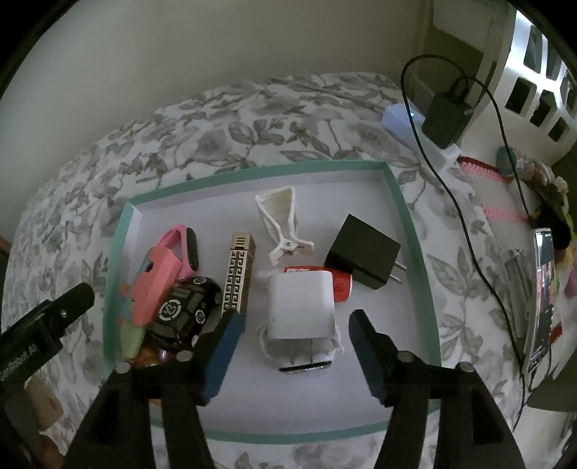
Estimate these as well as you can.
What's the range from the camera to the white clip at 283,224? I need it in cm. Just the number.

15.5

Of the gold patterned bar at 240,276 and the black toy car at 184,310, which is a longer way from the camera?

gold patterned bar

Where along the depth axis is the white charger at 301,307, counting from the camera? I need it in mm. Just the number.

133

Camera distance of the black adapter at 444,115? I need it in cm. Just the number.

17.0

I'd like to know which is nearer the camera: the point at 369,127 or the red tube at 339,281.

red tube at 339,281

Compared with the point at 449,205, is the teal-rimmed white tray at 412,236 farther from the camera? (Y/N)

N.

